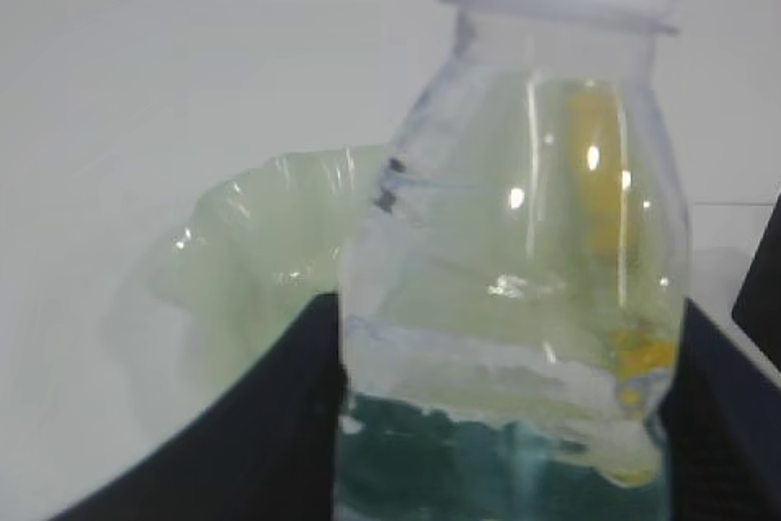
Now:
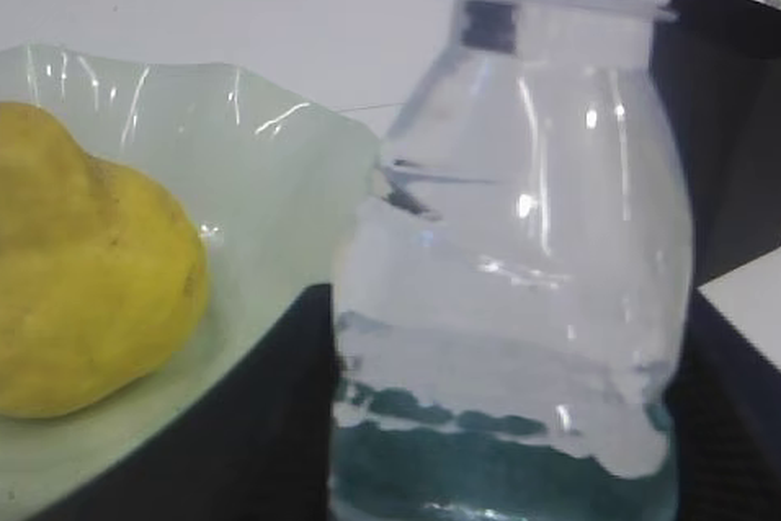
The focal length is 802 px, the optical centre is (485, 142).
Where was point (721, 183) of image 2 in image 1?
out of view
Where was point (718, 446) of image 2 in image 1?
on the gripper
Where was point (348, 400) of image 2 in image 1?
moved
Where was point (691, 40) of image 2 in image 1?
out of view
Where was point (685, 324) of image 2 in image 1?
on the gripper
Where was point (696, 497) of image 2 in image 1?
on the gripper
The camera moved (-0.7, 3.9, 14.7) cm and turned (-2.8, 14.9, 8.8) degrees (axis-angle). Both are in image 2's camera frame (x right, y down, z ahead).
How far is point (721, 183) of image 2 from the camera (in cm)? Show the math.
In image 1: out of view, so can't triangulate
Depth by eye ≈ 30.9 cm
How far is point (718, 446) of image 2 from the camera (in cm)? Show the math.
In image 1: it moves with the camera, so can't triangulate
Depth by eye ≈ 9.2 cm
